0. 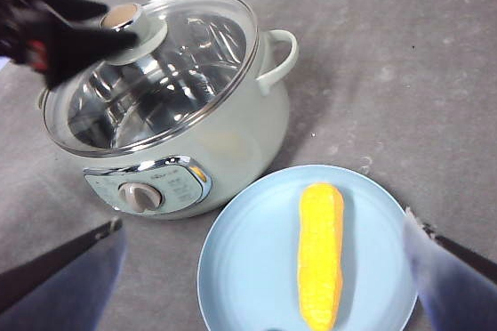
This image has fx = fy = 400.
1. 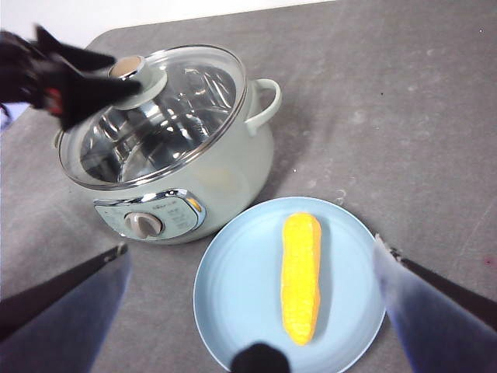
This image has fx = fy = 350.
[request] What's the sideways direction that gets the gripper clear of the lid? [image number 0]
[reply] right
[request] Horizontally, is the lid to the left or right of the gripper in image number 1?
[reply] left
